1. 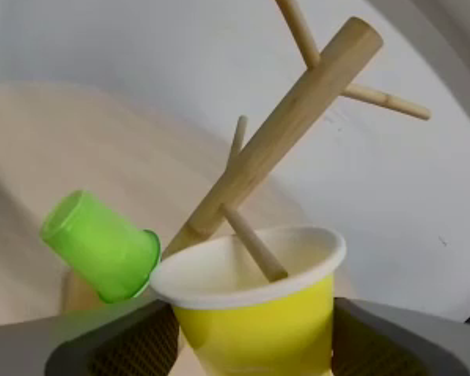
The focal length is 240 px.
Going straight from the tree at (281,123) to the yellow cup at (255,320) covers 88 millimetres.
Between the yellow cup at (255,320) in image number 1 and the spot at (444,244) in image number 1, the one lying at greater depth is the spot at (444,244) in image number 1.
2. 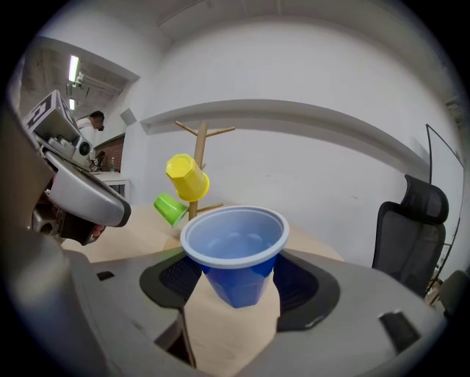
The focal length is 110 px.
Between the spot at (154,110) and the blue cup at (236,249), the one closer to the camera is the blue cup at (236,249).
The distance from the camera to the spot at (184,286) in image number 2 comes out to 60 millimetres.
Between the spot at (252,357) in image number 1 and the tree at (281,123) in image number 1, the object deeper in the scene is the tree at (281,123) in image number 1.
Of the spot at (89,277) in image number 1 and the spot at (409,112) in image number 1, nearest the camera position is the spot at (409,112) in image number 1.
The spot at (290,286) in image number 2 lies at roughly 59 millimetres from the camera.
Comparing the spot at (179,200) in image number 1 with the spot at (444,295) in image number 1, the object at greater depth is the spot at (444,295) in image number 1.
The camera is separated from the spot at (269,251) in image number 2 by 55 millimetres.
